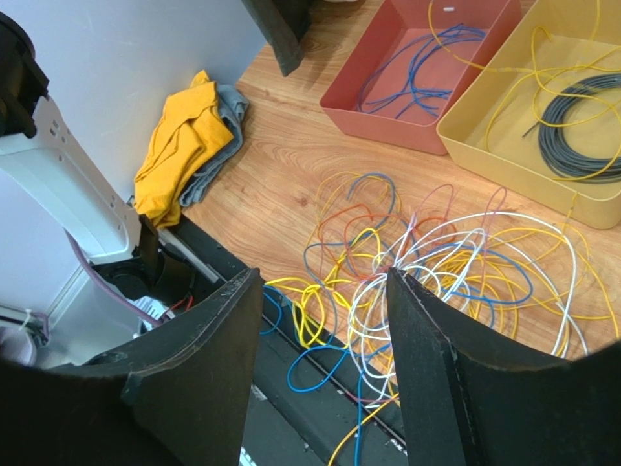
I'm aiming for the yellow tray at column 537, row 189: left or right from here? Right
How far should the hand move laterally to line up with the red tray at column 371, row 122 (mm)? Right: 58 millimetres
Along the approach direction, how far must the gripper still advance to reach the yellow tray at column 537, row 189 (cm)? 19.1 centimetres
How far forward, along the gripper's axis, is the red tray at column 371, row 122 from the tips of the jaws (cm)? 34.1 centimetres
